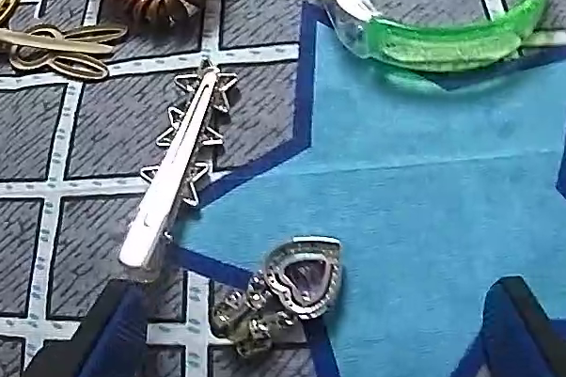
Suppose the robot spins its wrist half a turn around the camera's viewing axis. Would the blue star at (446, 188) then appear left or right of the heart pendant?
left
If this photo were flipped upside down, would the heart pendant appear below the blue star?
no
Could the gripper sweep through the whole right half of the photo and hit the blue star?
yes
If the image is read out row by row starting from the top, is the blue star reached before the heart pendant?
yes
